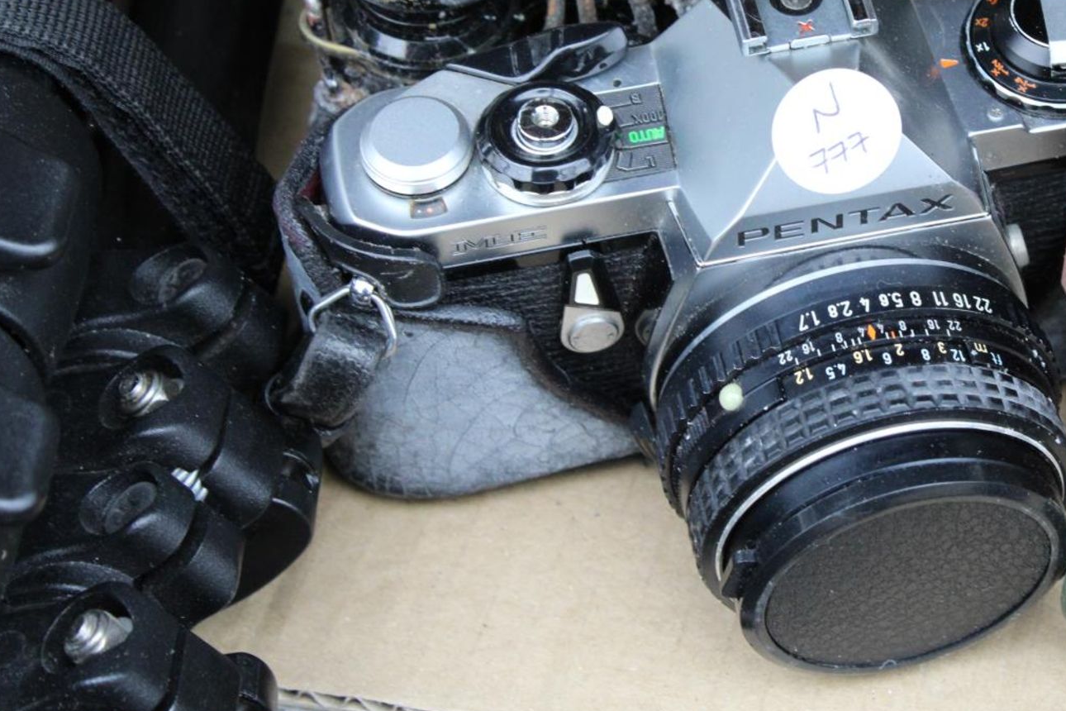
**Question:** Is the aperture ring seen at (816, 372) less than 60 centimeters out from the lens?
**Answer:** yes

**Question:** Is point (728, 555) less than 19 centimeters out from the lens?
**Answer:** no

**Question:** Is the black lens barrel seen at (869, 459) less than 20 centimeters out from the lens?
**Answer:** no

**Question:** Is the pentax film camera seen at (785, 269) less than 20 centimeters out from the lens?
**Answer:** no

